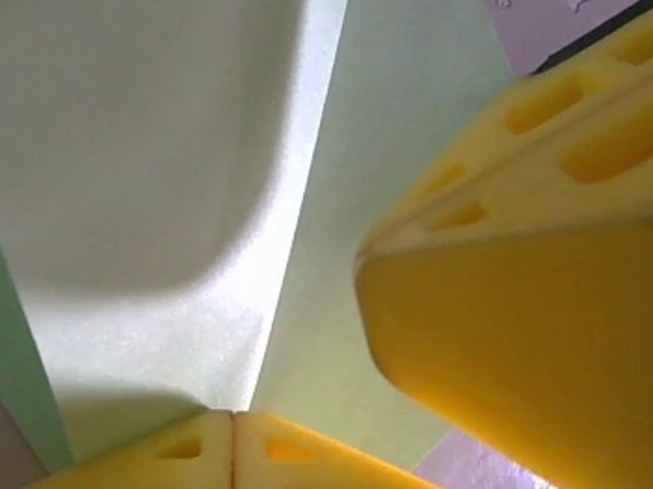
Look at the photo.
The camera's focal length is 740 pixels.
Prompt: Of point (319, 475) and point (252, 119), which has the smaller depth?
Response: point (319, 475)

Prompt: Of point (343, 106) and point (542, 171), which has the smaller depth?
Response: point (542, 171)

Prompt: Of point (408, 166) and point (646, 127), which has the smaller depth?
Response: point (646, 127)

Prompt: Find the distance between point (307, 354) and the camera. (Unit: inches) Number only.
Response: 4.2

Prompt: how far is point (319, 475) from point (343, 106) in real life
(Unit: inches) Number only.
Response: 2.1

